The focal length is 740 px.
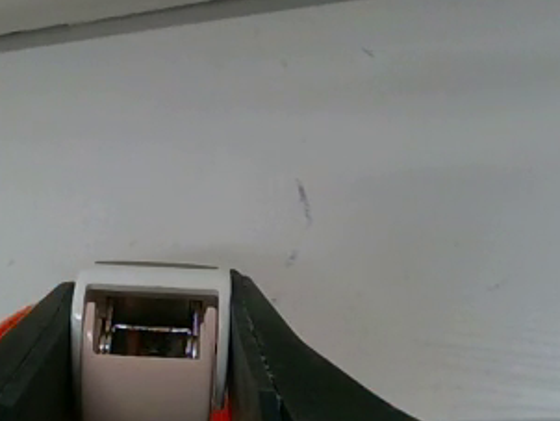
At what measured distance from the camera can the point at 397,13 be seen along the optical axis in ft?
1.26

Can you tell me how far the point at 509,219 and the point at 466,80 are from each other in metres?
0.07

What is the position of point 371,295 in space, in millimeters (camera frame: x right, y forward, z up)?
(38, 321, -36)

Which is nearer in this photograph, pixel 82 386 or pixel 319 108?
pixel 82 386

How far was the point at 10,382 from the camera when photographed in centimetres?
8.5

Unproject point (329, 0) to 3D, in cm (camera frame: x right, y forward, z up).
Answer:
(2.7, 41.3, 11.7)

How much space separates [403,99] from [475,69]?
35mm

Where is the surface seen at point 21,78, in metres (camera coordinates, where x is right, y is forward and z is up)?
(-0.181, 0.494, 0.092)

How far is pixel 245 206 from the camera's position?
36.8 centimetres

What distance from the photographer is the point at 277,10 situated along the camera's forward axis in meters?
0.43

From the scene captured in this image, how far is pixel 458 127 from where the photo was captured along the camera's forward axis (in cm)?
34.0

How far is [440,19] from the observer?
37.2cm

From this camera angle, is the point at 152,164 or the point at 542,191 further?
the point at 152,164

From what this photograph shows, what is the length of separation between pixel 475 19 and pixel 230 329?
28.9 cm

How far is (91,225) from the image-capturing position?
40.5 centimetres

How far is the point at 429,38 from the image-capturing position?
1.210ft

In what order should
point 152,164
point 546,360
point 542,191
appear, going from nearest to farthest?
point 546,360, point 542,191, point 152,164

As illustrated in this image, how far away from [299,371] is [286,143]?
287 mm

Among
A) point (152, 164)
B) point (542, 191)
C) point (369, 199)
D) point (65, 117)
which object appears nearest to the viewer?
point (542, 191)

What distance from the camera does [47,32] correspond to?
1.687ft

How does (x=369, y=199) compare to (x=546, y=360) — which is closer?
(x=546, y=360)

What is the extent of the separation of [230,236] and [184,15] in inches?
6.62

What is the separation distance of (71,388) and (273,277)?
0.26 m
